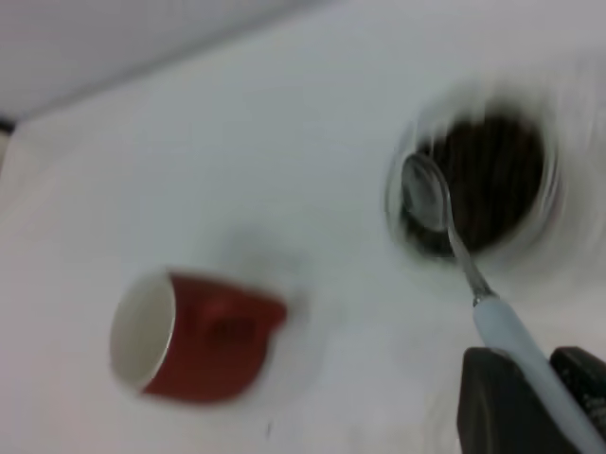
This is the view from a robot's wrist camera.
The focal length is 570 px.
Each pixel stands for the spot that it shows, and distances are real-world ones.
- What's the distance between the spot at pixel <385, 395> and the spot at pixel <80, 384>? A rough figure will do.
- 36 centimetres
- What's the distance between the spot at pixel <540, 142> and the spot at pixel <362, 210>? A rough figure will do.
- 15 centimetres
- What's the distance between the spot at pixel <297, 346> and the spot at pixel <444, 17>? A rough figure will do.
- 25 centimetres
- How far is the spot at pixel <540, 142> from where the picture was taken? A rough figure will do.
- 27 centimetres
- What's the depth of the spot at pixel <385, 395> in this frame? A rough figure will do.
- 35 centimetres
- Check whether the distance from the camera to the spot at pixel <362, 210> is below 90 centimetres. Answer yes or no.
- yes
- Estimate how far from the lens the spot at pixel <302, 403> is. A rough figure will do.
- 39 centimetres
